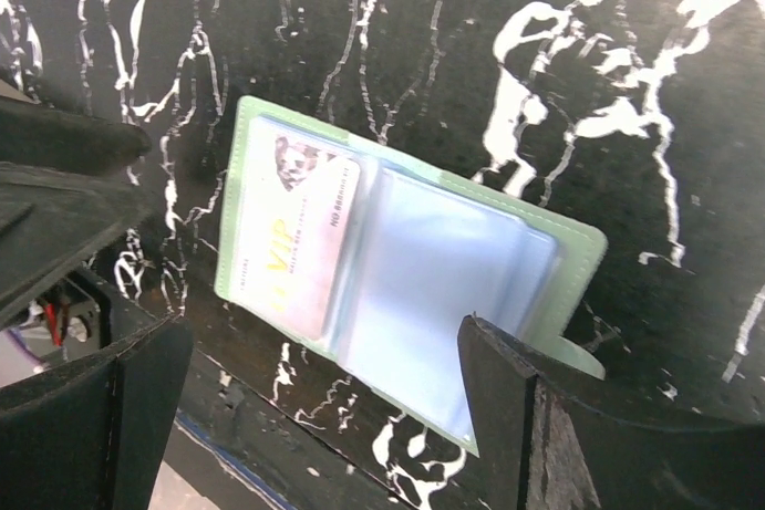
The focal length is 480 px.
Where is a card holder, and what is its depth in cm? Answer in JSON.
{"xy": [374, 248], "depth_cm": 18.9}
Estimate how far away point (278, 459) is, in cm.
28.6
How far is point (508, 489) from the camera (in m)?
0.108
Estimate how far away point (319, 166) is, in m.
0.193
